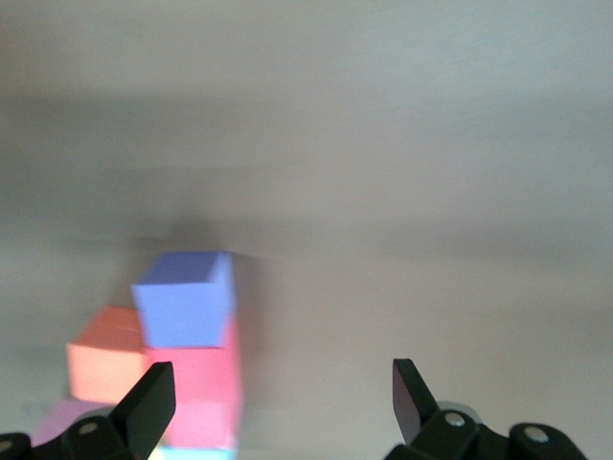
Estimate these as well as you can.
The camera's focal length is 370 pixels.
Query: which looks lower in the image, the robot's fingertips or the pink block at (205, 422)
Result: The pink block at (205, 422)
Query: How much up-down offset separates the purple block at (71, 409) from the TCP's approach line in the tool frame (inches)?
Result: 6.3 down
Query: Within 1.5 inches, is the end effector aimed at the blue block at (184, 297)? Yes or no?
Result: No
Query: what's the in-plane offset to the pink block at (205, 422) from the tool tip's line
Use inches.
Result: 3.2 left, 5.2 down
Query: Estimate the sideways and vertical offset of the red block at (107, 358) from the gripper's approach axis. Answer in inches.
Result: 6.3 left, 2.6 down
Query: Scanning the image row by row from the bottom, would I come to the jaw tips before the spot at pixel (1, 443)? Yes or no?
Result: No
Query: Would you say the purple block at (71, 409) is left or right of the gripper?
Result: left
